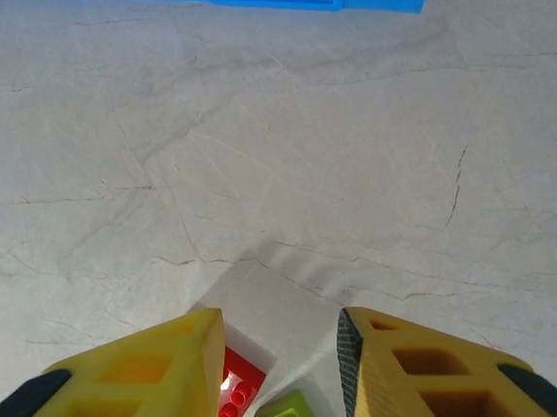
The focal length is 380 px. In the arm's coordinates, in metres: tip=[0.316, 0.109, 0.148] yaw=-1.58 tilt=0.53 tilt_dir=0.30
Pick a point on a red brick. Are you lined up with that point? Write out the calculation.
Red brick: pixel (237, 385)
Going straight down, the gripper lands at: (321, 252)
Error right in the image ≈ -0.048 m
Error up in the image ≈ -0.073 m
Image right, in the arm's axes = (cos(yaw), sin(yaw)) = (cos(-1.58), sin(-1.58)) = (-0.009, -1.000)
Image up, in the arm's axes = (-sin(yaw), cos(yaw)) = (1.000, -0.009)
Move = error right * image right + error up * image up = -0.048 * (-0.009, -1.000) + (-0.073) * (1.000, -0.009) = (-0.073, 0.049) m
Goal = tip + move = (0.316, 0.109) + (-0.073, 0.049) = (0.243, 0.158) m
Length of the move = sqrt((-0.073)^2 + 0.049^2) = 0.088 m
Lined up (within 0.02 m)? 0.088 >= 0.02, so no
